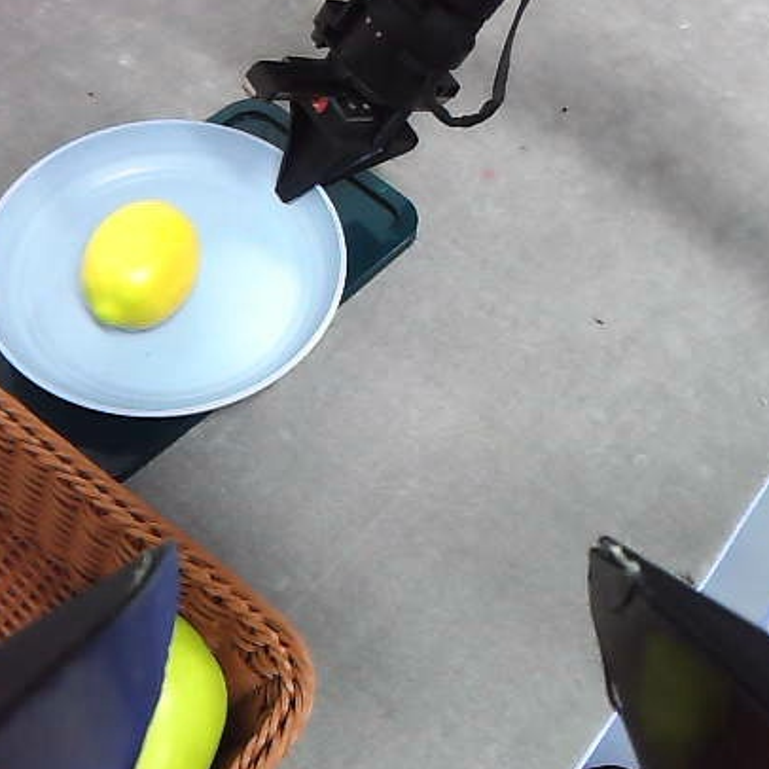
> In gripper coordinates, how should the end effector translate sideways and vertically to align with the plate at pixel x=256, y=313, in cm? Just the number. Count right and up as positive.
[-7.7, -5.9]
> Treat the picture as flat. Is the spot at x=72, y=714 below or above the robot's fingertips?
below
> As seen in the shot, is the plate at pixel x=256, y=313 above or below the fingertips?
above
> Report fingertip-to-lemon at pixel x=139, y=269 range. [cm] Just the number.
36.9
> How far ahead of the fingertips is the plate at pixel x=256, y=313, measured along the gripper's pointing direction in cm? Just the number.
37.9
